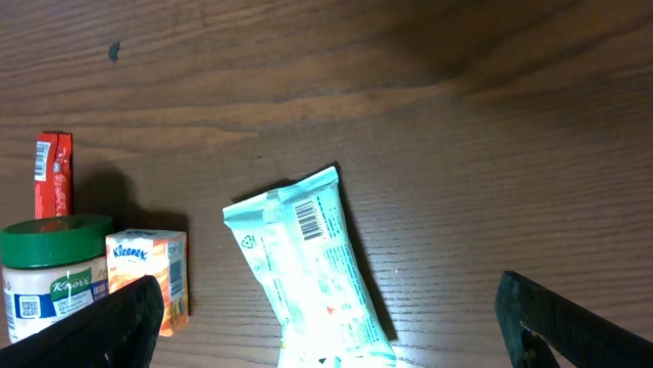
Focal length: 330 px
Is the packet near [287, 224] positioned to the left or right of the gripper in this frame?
left

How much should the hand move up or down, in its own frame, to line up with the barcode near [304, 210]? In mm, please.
down: 34 millimetres

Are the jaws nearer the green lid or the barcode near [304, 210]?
the barcode

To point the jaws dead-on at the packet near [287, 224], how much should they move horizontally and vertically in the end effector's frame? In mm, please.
left: 24 millimetres, down: 42 millimetres

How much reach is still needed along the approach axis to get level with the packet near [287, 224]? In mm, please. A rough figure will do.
about 112 millimetres

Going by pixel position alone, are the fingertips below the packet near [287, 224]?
yes

